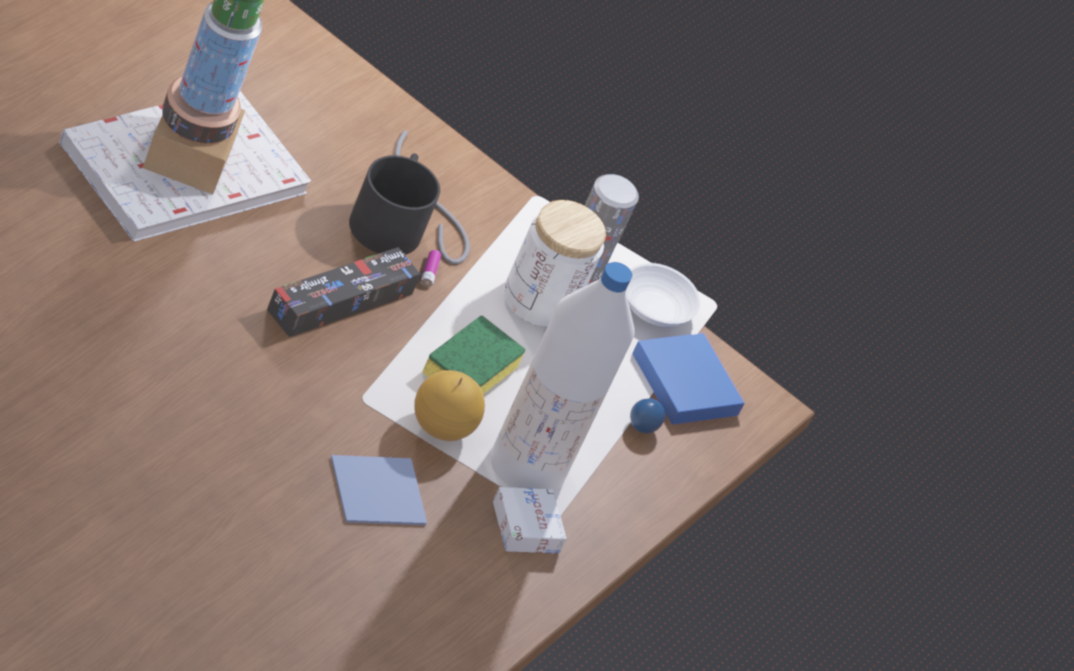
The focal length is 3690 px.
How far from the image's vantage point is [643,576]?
200.26 inches

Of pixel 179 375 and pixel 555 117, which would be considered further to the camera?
pixel 555 117

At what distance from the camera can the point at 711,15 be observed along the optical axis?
6000mm

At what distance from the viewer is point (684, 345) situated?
4.24 m

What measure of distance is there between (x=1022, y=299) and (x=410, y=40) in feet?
3.40

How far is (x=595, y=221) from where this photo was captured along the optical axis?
4171 mm

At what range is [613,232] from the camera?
422.8cm

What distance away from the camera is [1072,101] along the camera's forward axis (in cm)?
614.5

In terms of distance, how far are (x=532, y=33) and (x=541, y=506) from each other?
1954 millimetres

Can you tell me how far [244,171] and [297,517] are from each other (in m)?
0.50

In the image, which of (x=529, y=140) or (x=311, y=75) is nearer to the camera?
(x=311, y=75)

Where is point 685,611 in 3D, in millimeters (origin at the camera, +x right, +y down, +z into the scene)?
(205, 379, 5067)

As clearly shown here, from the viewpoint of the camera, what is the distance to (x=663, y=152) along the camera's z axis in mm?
5724

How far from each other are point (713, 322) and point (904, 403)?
1.015ft

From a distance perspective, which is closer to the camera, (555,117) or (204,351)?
(204,351)

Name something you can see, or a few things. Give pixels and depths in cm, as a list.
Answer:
- can (217, 65): 406.2 cm
- box (343, 292): 410.1 cm

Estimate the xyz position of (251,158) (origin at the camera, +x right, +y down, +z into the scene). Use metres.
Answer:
(-0.328, -0.203, 4.226)

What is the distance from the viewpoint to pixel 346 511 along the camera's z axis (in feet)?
12.86
